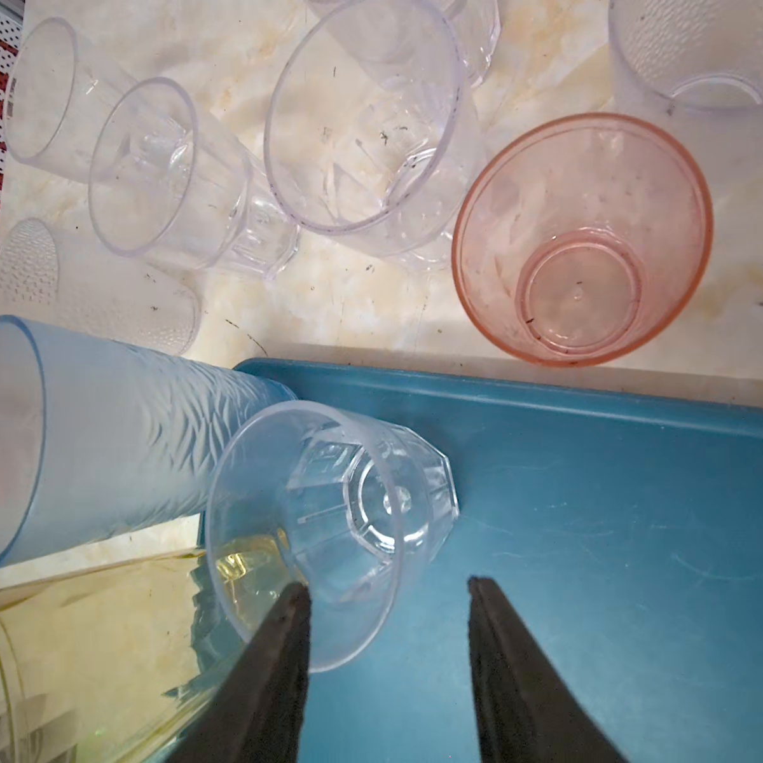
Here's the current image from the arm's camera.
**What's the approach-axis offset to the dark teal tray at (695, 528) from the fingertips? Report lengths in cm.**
The axial distance from the jaws to the dark teal tray at (695, 528) is 6.7 cm.

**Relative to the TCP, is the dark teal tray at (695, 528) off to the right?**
yes

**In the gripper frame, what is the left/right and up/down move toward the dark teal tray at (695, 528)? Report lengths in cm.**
In the end effector's frame, pointing the fingers straight at the dark teal tray at (695, 528) calls for a shift of 12.5 cm right and 4.1 cm down.

